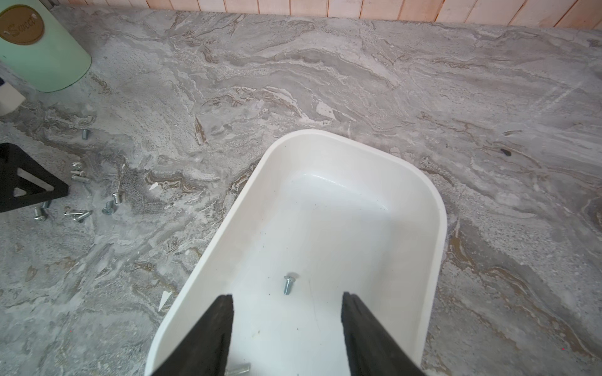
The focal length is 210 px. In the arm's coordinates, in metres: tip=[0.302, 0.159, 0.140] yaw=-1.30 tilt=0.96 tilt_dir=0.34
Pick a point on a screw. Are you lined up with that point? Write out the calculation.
Screw: pixel (289, 278)
Where the gripper would land, going straight down: (302, 305)
Gap right in the image ≈ -0.013 m
Gap up in the image ≈ 0.022 m
Image right, in the arm's axes = (cos(yaw), sin(yaw)) = (cos(-1.30), sin(-1.30)) = (0.267, -0.964)
Image up, in the arm's axes = (-sin(yaw), cos(yaw)) = (0.964, 0.267)
Move = gap right × image right + gap up × image up = -0.013 × (0.267, -0.964) + 0.022 × (0.964, 0.267) = (0.018, 0.018) m
New position = tip + move = (0.302, 0.159) + (0.018, 0.018) = (0.320, 0.177) m
Length of the move = √(0.018² + 0.018²) = 0.025 m
Lined up (within 0.02 m)? 0.025 ≥ 0.02, so no
